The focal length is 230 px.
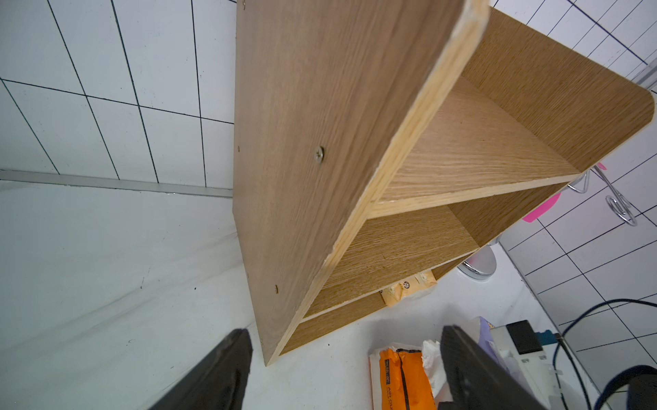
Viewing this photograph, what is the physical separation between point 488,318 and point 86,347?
67.1cm

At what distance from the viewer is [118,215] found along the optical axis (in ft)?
1.203

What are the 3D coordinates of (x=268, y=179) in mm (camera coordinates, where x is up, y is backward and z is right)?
(21, -201, -60)

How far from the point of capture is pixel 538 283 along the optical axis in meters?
0.662

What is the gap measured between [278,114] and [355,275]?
0.561 feet

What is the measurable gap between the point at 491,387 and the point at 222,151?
0.466 m

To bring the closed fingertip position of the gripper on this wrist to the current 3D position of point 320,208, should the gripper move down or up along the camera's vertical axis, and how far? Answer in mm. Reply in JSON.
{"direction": "up", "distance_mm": 49}

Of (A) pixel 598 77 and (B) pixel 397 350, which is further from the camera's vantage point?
(B) pixel 397 350

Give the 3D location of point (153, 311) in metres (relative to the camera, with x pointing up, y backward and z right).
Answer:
(-0.134, -0.307, -0.246)

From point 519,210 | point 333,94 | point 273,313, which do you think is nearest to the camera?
point 333,94

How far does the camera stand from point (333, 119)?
103 mm

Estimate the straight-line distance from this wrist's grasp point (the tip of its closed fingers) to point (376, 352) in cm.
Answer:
32.4

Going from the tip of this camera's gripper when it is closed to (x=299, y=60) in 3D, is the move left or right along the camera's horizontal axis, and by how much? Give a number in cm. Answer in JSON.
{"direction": "left", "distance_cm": 2.0}

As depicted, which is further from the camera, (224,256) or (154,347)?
(224,256)

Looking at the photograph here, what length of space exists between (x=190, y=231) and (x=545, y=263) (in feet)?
2.900

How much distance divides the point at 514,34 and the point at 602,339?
0.684m

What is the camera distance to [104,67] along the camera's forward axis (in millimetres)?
304

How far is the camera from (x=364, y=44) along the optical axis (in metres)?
0.081

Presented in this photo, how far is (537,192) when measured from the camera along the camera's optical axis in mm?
320

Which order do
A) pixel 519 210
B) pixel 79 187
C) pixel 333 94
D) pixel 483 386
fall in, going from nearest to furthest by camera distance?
pixel 483 386 < pixel 333 94 < pixel 519 210 < pixel 79 187

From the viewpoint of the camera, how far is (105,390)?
25.2 cm

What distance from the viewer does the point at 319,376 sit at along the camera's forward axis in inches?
12.93

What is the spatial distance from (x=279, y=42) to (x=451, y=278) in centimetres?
55.8

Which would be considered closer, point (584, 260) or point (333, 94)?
point (333, 94)

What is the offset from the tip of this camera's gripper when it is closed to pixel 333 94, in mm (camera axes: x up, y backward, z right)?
(96, -6, -1)

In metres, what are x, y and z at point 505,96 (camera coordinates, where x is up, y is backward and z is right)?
(0.140, -0.316, 0.232)

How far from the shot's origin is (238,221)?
1.259ft
